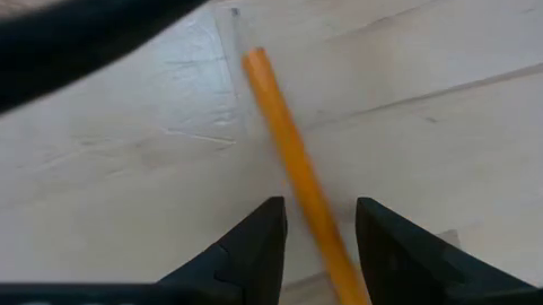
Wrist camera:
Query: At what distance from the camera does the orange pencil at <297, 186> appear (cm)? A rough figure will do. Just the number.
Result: 11
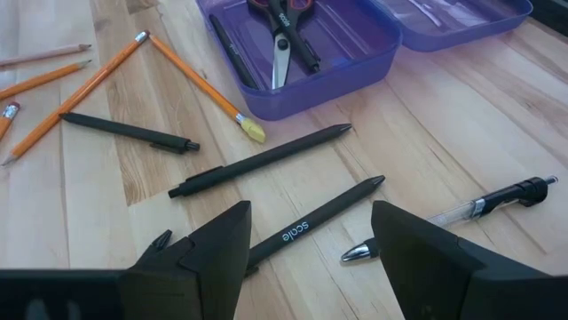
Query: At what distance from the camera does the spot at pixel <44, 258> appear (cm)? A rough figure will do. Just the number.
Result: 19
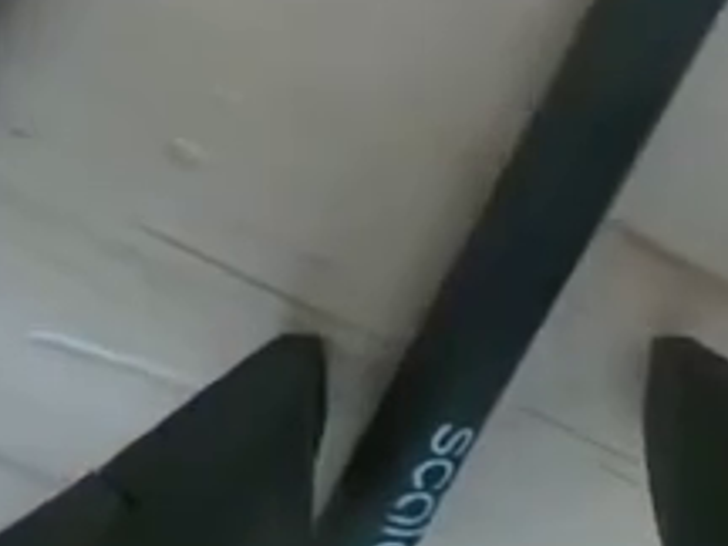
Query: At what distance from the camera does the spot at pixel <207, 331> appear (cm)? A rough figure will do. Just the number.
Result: 9
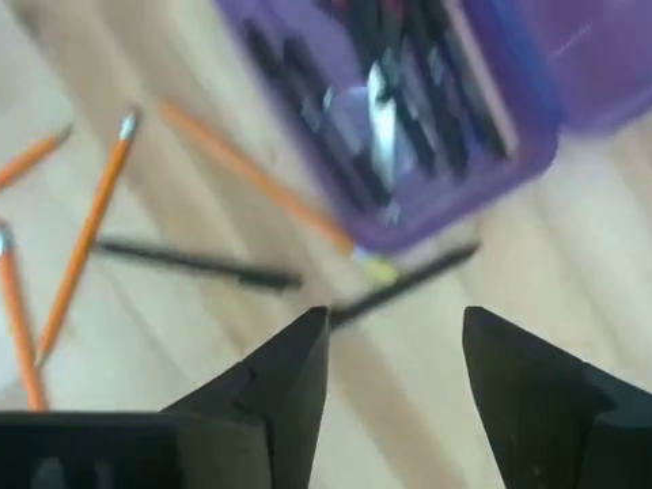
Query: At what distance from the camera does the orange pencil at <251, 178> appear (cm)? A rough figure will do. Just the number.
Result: 30
